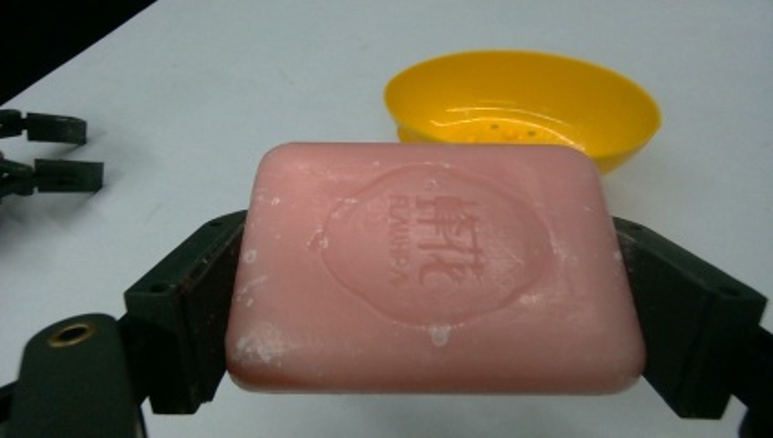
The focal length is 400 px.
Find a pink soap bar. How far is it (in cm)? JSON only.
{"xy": [432, 281], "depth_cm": 7.0}
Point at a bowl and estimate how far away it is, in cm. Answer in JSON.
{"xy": [493, 95], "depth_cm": 21.8}
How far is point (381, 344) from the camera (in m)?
0.066
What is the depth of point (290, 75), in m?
0.346
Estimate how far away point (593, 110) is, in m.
0.193
